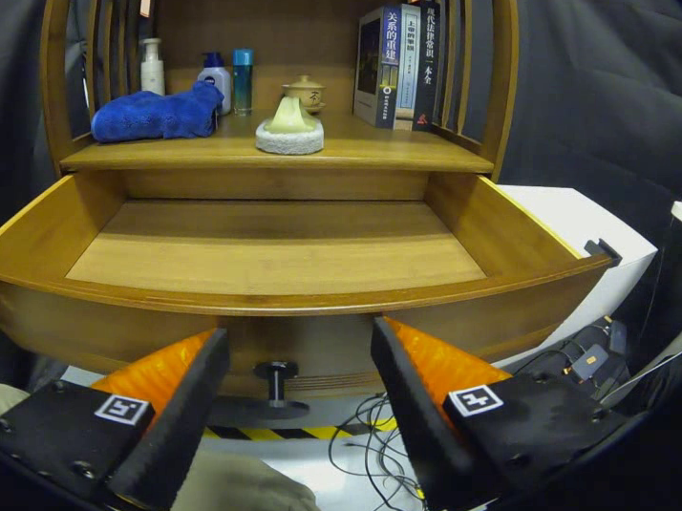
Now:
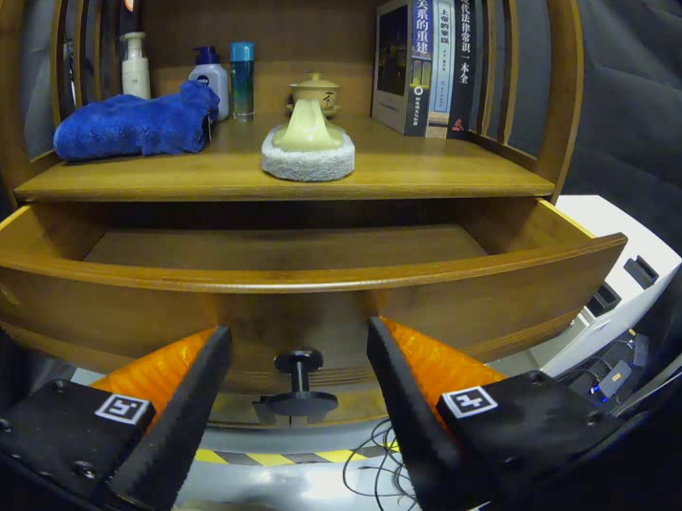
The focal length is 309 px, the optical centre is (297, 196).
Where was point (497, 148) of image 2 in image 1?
[452, 137]
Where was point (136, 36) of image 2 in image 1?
[153, 42]
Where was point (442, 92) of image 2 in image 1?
[408, 91]
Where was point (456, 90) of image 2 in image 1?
[419, 89]
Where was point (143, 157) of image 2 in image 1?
[165, 139]
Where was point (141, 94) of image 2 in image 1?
[157, 90]
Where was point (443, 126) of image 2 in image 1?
[409, 120]
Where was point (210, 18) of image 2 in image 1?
[216, 26]
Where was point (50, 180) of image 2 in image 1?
[90, 155]
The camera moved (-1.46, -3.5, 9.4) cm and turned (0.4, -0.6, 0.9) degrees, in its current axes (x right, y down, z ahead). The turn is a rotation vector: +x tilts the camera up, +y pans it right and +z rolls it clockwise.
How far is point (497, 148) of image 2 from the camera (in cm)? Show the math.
Match in image 1: (452, 137)
Lens distortion: too large to triangulate
Estimated depth ≈ 32.8 cm
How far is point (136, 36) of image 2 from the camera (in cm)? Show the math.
Match in image 1: (153, 42)
Lens distortion: too large to triangulate
Estimated depth ≈ 38.8 cm
